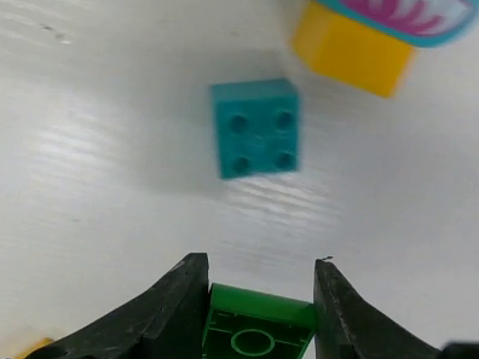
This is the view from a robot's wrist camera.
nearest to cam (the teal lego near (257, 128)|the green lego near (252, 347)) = green lego
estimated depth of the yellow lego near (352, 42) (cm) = 15.2
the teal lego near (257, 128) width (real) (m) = 0.031
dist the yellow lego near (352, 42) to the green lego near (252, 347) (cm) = 10.0
